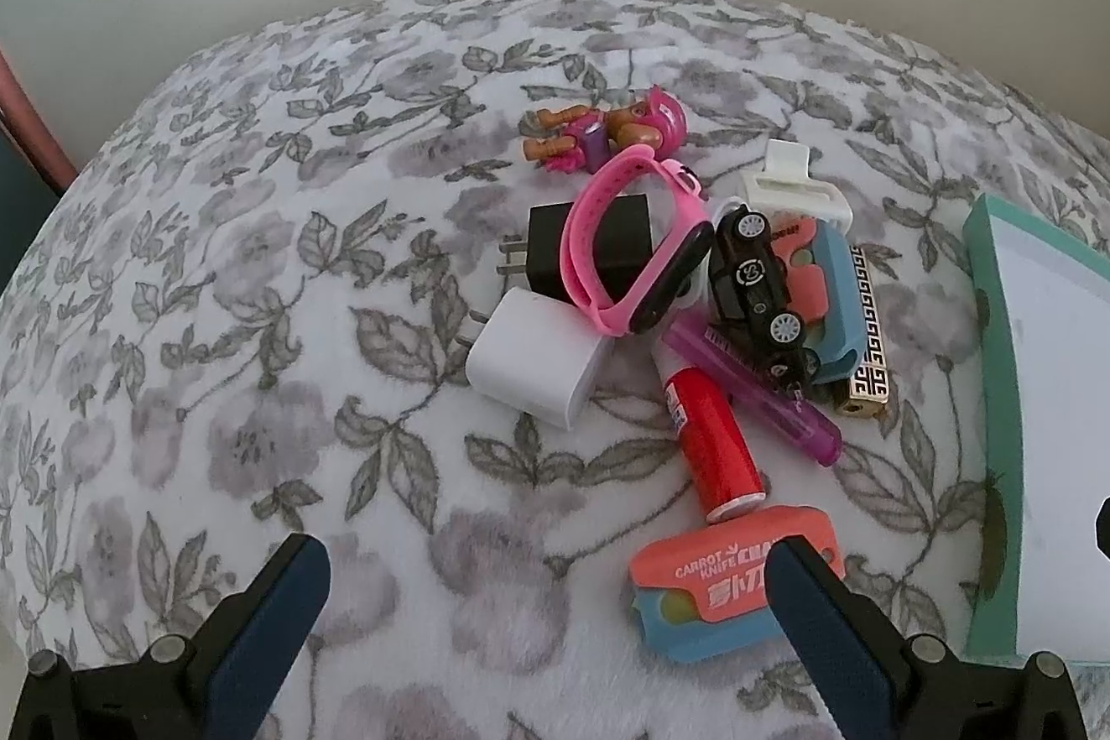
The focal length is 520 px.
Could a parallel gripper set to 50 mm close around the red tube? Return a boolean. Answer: true
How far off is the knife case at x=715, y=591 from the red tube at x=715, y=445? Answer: around 47 mm
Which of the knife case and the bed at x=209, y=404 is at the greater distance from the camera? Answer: the bed
